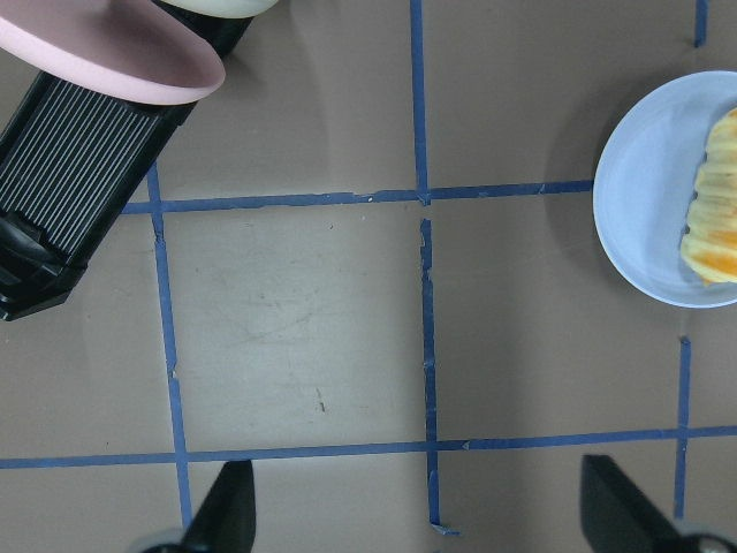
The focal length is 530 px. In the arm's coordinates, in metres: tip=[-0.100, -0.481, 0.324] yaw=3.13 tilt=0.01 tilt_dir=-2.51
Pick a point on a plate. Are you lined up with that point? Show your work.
Plate: pixel (651, 160)
Where the gripper would land: (384, 303)
Offset right in the picture ≈ 0.240 m
Offset up in the picture ≈ 0.123 m
Picture right, in the arm's axes = (cos(yaw), sin(yaw)) = (cos(3.13), sin(3.13)) = (-1.000, 0.012)
Picture up, in the arm's axes = (-sin(yaw), cos(yaw)) = (-0.012, -1.000)
Move = offset right × picture right + offset up × picture up = 0.240 × (-1.000, 0.012) + 0.123 × (-0.012, -1.000) = (-0.241, -0.120) m
New position = tip + move = (-0.100, -0.481) + (-0.241, -0.120) = (-0.341, -0.601) m
Length of the move = √((-0.241)² + (-0.120)²) = 0.269 m
Lined up (within 0.02 m)? 0.269 ≥ 0.02, so no
